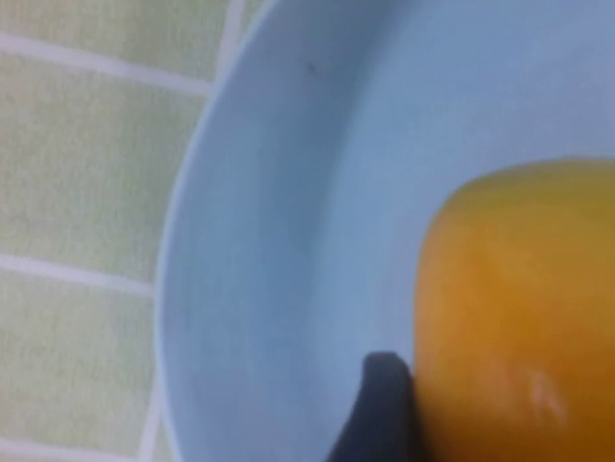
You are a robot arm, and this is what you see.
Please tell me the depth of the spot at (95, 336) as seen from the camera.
The estimated depth of the spot at (95, 336) from the camera is 15.2 cm.

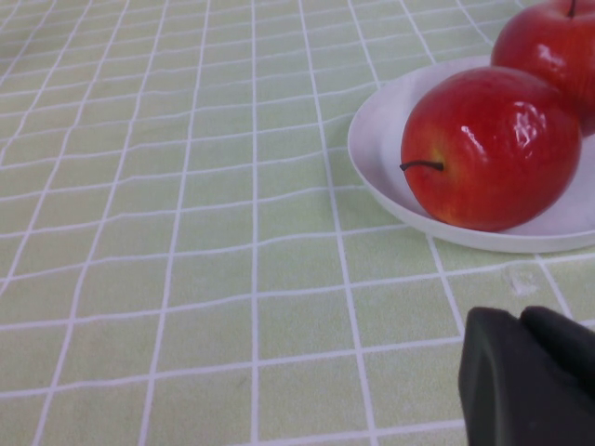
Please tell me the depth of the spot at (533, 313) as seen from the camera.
The estimated depth of the spot at (533, 313) from the camera is 10.8 cm.

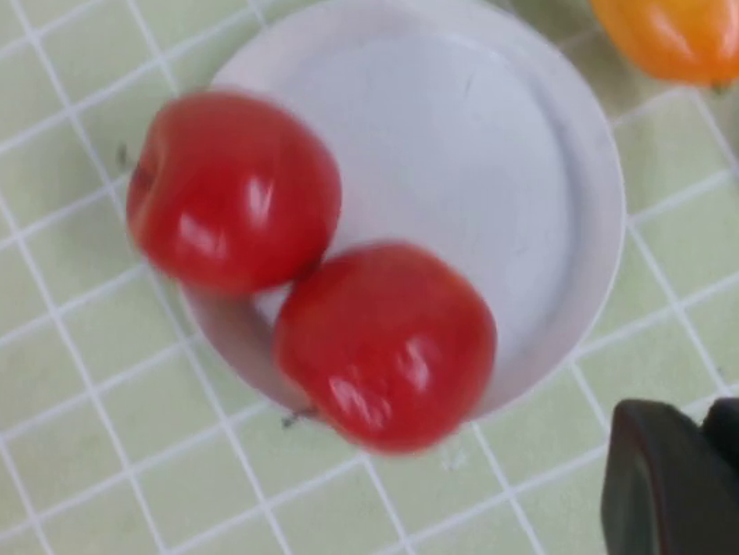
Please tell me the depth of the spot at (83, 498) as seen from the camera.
The estimated depth of the spot at (83, 498) from the camera is 37.1 cm.

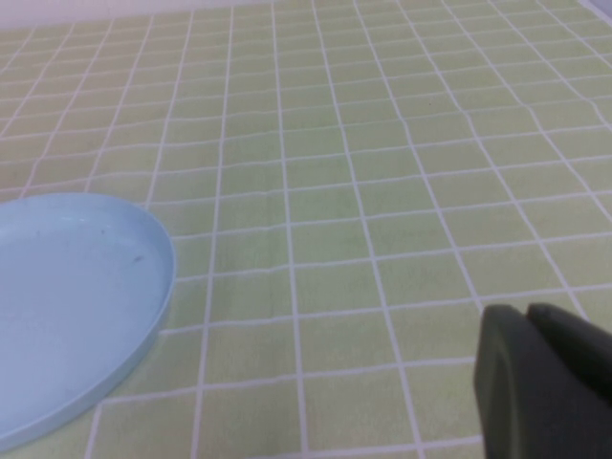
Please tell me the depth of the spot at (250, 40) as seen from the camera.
The estimated depth of the spot at (250, 40) from the camera is 64.0 cm.

